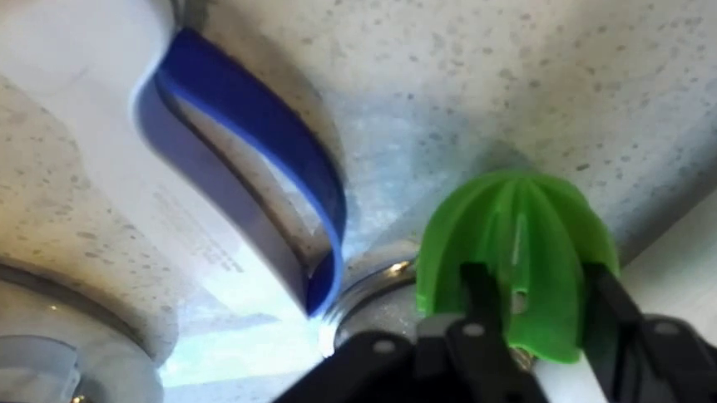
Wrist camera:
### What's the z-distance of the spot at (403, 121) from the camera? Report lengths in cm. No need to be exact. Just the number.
18

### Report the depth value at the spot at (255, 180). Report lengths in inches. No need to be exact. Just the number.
8

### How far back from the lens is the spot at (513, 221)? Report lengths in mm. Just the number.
162

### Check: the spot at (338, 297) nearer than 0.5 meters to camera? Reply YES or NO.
YES

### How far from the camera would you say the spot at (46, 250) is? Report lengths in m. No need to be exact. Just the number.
0.23

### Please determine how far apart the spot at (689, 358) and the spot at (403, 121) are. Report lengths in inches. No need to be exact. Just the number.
4

